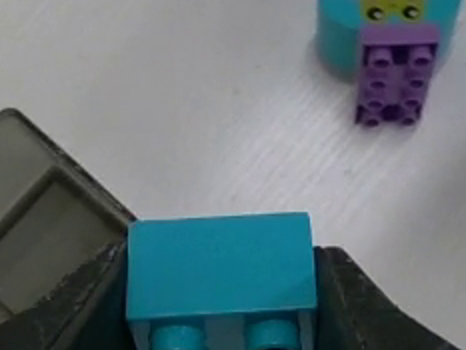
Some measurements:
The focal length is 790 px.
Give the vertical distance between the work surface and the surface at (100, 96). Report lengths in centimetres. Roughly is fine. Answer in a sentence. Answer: The surface at (100, 96) is 0 cm above the work surface.
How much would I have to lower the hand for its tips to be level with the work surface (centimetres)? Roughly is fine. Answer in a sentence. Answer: To bring its tips level with the work surface, the hand must descend 20 cm.
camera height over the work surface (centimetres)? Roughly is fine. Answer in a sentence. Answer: The camera is 35 cm above the work surface.
